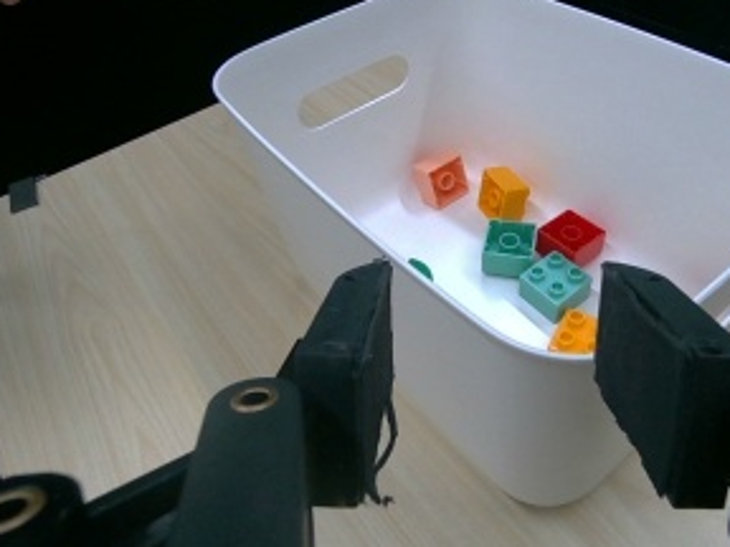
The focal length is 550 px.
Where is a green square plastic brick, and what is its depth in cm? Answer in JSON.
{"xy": [553, 282], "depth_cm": 32.7}
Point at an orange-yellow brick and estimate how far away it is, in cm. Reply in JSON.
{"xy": [503, 193], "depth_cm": 37.4}
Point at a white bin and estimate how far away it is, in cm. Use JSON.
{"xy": [655, 140], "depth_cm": 29.6}
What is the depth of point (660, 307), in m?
0.082
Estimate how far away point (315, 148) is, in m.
0.348
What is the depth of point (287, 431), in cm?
6.2
